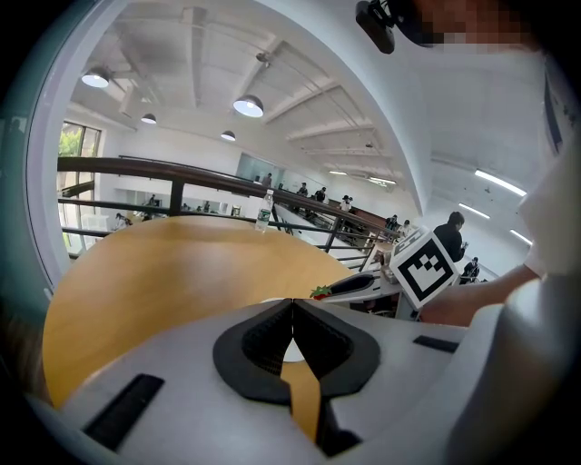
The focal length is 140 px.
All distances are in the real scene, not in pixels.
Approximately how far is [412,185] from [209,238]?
12.709 ft

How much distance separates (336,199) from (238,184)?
6840mm

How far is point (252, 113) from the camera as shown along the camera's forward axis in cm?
193.4

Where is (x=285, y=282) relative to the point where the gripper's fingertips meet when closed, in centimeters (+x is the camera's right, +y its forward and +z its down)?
(-2.6, 29.7, 10.6)

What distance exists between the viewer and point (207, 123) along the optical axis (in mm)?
4041

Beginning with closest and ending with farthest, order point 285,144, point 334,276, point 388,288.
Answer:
point 388,288 < point 334,276 < point 285,144

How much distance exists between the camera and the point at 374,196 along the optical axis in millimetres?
5802

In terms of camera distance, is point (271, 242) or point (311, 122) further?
point (311, 122)

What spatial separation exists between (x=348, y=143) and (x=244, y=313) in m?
5.855

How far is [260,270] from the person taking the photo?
42.8cm

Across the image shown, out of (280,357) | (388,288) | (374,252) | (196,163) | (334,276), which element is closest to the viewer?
(280,357)

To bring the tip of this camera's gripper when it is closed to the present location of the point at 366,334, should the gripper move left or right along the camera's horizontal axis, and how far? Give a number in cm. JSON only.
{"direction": "right", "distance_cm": 2.7}

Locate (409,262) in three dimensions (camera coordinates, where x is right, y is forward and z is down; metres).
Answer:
(0.132, 0.123, 0.034)

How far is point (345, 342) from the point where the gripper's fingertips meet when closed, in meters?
0.061

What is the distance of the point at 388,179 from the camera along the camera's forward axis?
4925 millimetres

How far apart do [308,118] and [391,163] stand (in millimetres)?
3420

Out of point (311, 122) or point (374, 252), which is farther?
point (311, 122)

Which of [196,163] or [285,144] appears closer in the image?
[196,163]

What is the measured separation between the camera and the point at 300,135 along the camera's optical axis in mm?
4982

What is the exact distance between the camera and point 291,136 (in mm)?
5393

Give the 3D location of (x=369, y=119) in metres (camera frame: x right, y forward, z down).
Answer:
(0.950, 1.250, -1.360)

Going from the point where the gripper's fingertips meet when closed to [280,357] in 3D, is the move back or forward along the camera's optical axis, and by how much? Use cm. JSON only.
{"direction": "back", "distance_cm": 3.1}

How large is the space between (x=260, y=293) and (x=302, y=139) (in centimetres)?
672.4

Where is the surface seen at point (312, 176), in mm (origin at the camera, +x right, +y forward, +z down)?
(1097, 6753, -2834)

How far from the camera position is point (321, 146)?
5.505 m

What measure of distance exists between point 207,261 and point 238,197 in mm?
5525

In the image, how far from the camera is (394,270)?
0.436ft
